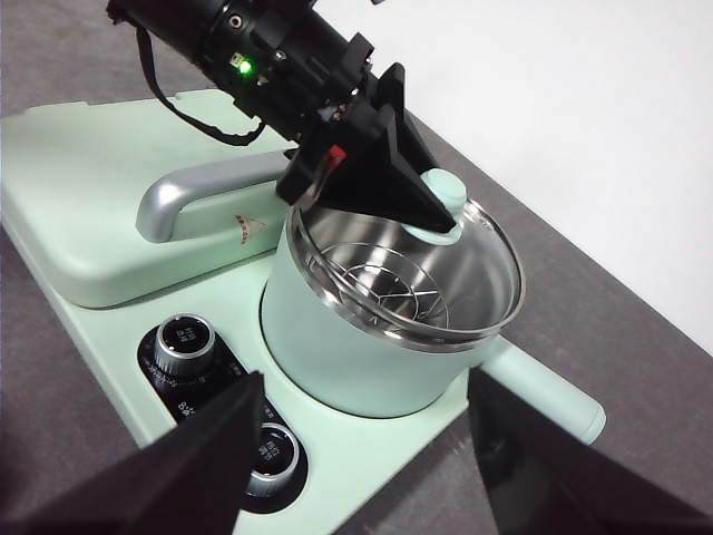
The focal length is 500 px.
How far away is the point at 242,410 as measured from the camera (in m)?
0.102

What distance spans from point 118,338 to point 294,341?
10.5cm

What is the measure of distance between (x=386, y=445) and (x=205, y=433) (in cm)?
24.3

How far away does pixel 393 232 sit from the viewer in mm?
364

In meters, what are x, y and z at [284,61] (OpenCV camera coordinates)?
(-0.039, -0.099, 0.245)

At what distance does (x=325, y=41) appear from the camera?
250mm

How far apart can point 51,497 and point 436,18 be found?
69.2 centimetres

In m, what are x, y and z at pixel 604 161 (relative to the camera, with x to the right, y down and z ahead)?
(0.291, -0.128, 0.615)

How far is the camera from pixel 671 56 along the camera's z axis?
0.536 meters

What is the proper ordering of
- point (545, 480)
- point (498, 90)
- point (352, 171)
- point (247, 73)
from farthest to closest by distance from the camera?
1. point (498, 90)
2. point (352, 171)
3. point (247, 73)
4. point (545, 480)

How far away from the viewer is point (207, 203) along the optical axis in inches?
13.39

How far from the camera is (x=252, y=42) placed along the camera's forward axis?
0.243 meters

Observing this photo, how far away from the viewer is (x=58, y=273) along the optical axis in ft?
0.973

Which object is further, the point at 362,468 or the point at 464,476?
the point at 464,476

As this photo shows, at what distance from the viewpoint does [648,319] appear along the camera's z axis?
601 mm

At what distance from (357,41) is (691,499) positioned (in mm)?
467

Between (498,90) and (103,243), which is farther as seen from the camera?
(498,90)
